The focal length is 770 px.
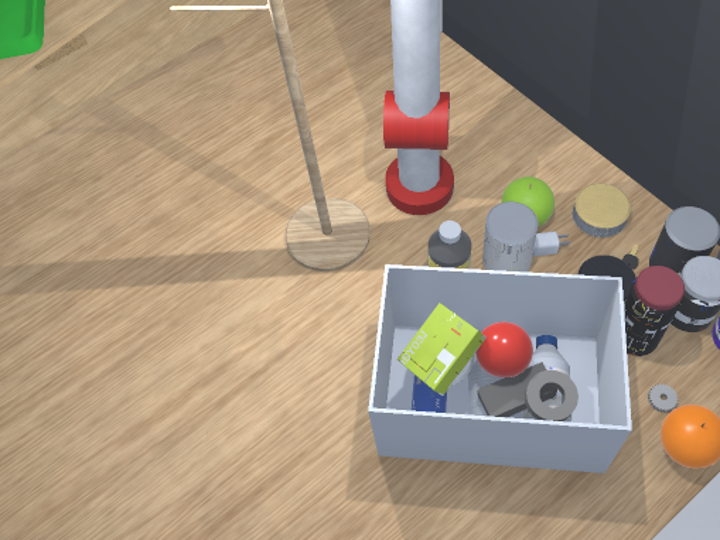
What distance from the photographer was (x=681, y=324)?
1.082 metres

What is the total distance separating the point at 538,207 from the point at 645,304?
248mm

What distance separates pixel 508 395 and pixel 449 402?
0.117m

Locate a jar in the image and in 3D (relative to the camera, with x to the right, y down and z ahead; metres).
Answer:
(651,308), at (0.371, 0.050, 0.972)

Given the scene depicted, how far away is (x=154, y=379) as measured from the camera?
1137mm

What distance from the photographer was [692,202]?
5.147ft

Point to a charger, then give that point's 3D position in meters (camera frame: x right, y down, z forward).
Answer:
[548, 243], at (0.284, -0.039, 1.157)

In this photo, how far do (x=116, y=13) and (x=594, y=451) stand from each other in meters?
1.417

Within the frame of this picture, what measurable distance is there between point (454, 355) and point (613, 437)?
0.681 feet

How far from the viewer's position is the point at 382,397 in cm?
101.7

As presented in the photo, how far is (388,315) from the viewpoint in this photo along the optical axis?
1.032 m

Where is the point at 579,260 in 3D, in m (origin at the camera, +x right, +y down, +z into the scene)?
(0.336, -0.014, 1.174)

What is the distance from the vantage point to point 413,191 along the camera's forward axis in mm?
1225

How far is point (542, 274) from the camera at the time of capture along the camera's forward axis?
3.195 ft

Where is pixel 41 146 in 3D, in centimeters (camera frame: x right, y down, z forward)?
(-56.1, -21.8, 138.9)

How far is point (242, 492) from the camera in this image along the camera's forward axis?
1.040 m
